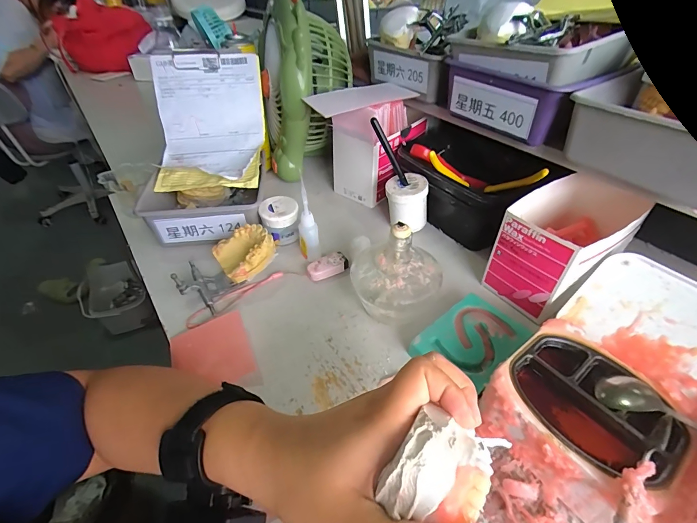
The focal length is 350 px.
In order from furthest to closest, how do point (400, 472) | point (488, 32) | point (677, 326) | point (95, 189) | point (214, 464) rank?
1. point (95, 189)
2. point (488, 32)
3. point (677, 326)
4. point (214, 464)
5. point (400, 472)

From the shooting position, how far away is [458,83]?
17.97 inches

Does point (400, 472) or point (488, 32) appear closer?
point (400, 472)

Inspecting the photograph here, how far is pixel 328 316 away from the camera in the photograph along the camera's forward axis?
385mm

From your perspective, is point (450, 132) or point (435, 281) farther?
point (450, 132)

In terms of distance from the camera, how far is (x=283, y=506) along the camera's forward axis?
7.01 inches

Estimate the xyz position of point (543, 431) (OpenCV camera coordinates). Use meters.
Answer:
(0.136, 0.119, 0.245)

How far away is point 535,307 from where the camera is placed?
375 millimetres

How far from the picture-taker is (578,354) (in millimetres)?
298

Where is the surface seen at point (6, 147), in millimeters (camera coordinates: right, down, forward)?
(-1370, -454, 1400)

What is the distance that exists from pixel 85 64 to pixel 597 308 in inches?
59.93

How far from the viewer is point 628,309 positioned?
1.091 feet

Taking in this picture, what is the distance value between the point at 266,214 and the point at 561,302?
346 millimetres

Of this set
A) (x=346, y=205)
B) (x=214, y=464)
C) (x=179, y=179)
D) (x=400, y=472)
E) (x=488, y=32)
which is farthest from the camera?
(x=346, y=205)

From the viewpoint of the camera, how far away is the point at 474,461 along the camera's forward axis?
0.164m

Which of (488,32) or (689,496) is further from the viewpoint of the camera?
(488,32)

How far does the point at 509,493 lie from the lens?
260mm

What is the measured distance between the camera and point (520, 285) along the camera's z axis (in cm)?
38.4

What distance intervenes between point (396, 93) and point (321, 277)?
0.340 m

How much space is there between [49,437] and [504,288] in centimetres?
42.8

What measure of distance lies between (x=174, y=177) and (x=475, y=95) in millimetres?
411

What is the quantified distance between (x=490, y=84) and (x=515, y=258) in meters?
0.214

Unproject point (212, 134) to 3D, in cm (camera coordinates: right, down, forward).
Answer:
(-20.1, -18.7, 51.5)
